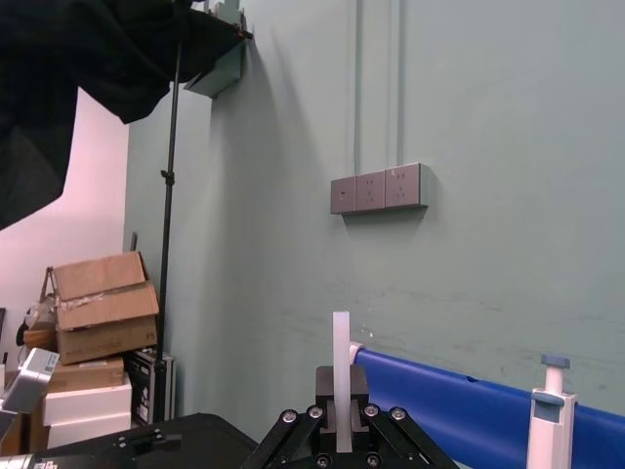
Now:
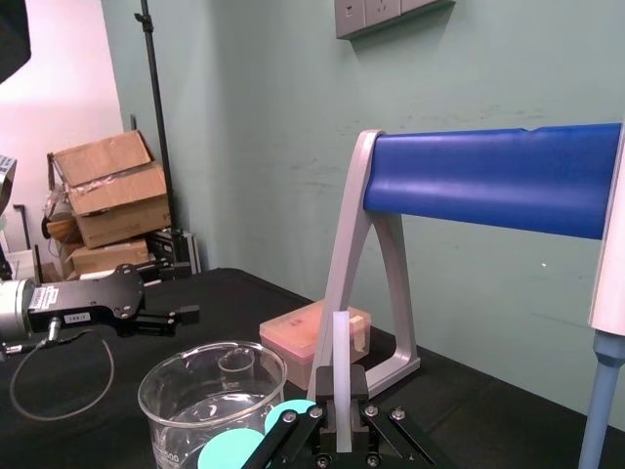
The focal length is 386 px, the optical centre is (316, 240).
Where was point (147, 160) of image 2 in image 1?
[142, 280]
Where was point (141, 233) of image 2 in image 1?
[120, 351]
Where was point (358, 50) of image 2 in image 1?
[349, 224]
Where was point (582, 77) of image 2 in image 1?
[528, 284]
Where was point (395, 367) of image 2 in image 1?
out of view
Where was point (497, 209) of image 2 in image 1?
[451, 441]
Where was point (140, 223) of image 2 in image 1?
[121, 341]
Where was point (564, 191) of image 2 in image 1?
[499, 439]
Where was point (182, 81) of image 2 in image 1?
[188, 215]
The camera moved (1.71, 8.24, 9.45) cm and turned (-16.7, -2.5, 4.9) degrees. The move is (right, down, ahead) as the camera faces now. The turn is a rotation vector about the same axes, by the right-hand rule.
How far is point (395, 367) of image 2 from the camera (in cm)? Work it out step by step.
Match in image 1: out of view, so can't triangulate
Estimated depth ≈ 43.2 cm
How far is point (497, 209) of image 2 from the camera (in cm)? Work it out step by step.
Match in image 1: (451, 441)
Lens distortion: small
Without the rotation = (451, 441) rotated by (16.7, 2.5, -4.9) degrees = (467, 304)
Disparity in y = 304 - 209 = 95 px
Pixels from centre = 304 - 240 = 64 px
Depth = (focal length · move down - pixels from centre · move ahead) / disparity = (386 · 8.24 - 64 · 9.45) / 95 = (3180.64 - 604.8) / 95 = 2575.84 / 95 = 27.1 cm
